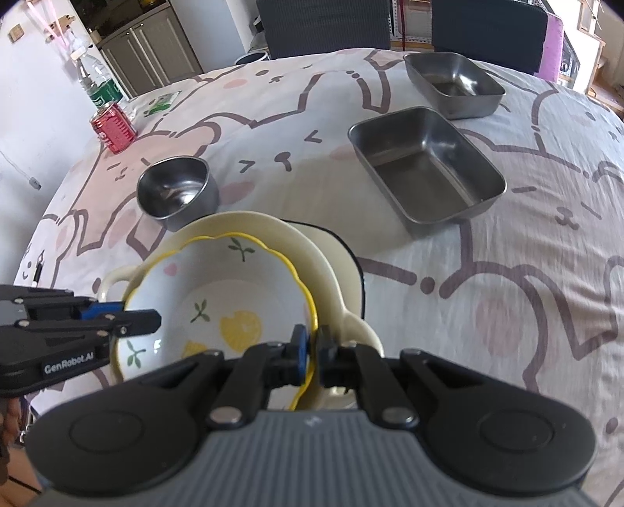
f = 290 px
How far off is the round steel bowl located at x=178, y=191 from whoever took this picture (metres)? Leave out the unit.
0.329

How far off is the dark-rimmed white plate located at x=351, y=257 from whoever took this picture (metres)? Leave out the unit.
0.200

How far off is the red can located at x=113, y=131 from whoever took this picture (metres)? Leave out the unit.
0.401

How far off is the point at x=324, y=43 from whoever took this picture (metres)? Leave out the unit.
0.719

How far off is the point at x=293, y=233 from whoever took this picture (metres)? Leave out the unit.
0.178

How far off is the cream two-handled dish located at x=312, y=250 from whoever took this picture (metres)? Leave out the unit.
0.171

